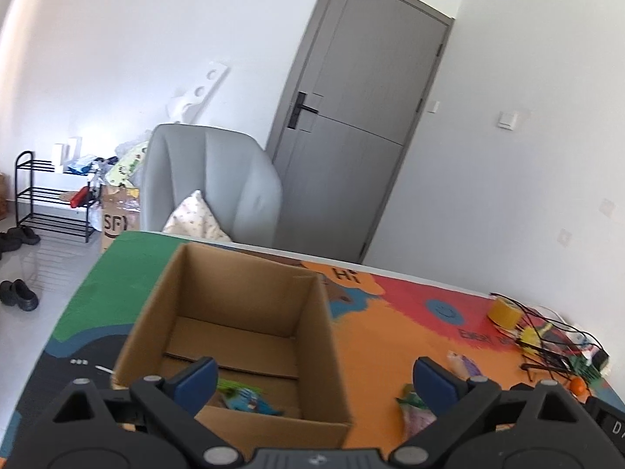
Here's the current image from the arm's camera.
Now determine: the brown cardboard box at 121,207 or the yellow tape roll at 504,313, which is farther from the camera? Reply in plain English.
The brown cardboard box is further.

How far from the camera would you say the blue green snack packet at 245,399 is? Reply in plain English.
Around 25.9 centimeters.

